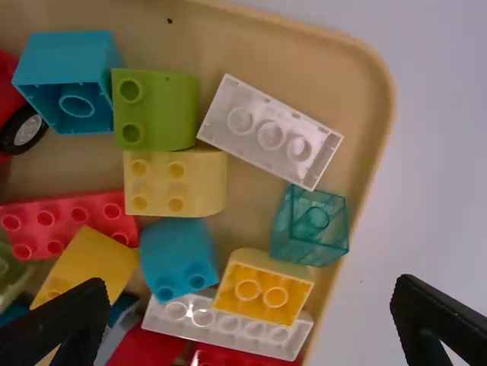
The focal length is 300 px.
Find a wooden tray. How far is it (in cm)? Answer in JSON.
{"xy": [322, 72], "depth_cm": 14.7}
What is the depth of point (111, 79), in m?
0.114
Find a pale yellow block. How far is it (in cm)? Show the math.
Position in the image: (181, 183)
Opposite edges: (125, 181), (226, 181)
Size in pixels = 226 - 125 = 101 px
Physical size ≈ 4.8 cm
Distance = focal length · physical size / size in pixels = 300 · 4.8 / 101 = 14.3 cm
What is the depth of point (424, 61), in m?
0.151
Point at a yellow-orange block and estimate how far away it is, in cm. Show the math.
Position in the image: (264, 289)
Opposite edges: (223, 274), (304, 302)
Size in pixels = √((304 - 223)² + (302 - 274)²) = 86 px
Physical size ≈ 4.8 cm
Distance = focal length · physical size / size in pixels = 300 · 4.8 / 86 = 16.7 cm
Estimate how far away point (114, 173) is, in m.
0.154
